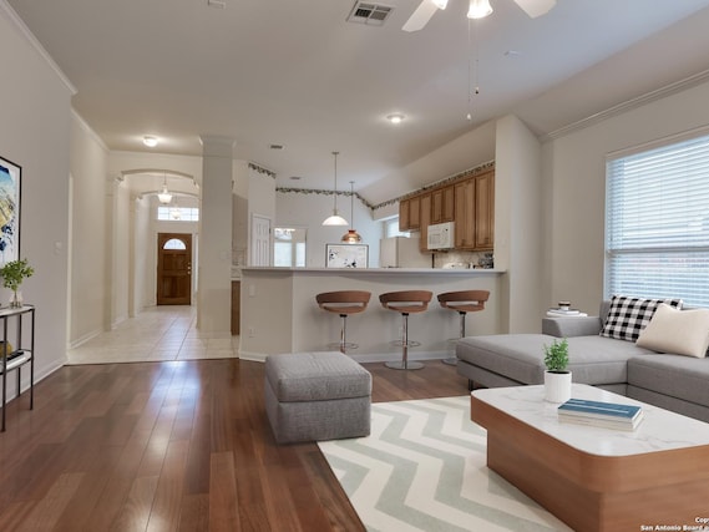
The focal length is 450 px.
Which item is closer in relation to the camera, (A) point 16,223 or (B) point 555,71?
(A) point 16,223

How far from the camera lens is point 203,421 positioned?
3134 mm

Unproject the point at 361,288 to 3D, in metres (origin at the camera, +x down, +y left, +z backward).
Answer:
(0.26, -0.09, -5.33)

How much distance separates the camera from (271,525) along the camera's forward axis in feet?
6.16

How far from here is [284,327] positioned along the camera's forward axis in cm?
513

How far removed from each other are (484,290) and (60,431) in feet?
13.9

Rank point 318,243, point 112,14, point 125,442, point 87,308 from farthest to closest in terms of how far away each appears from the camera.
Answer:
point 318,243 → point 87,308 → point 112,14 → point 125,442

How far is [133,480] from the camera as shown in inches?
88.9

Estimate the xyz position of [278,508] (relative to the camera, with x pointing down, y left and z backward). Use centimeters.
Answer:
(108, 34, -201)

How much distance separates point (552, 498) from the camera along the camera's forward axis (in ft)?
6.58

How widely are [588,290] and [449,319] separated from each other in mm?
1573

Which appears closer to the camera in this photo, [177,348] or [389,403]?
[389,403]

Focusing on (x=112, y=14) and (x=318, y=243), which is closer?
(x=112, y=14)

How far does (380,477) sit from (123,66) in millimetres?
4236

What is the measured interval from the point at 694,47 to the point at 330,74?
303cm

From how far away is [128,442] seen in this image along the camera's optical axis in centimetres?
273

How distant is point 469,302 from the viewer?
18.3ft

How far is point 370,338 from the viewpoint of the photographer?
5.34 m

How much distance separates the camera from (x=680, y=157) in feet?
13.5

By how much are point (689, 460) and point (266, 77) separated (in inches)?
172

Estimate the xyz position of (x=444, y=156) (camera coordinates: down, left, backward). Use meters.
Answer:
(-1.74, -1.42, -7.19)

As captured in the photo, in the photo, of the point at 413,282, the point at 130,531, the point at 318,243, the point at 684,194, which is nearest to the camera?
the point at 130,531

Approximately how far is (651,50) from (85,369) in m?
6.06
